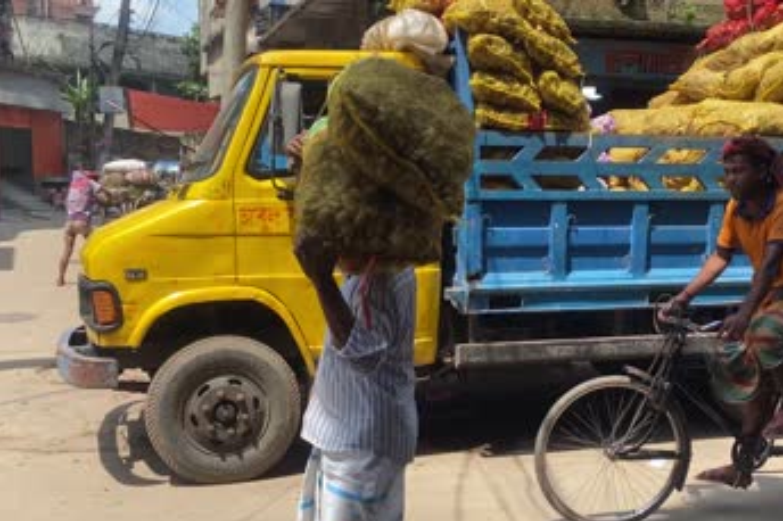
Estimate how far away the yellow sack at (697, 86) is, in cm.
644.1
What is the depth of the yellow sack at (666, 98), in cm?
669.1
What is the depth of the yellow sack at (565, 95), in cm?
522.7
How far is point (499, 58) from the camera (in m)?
5.066
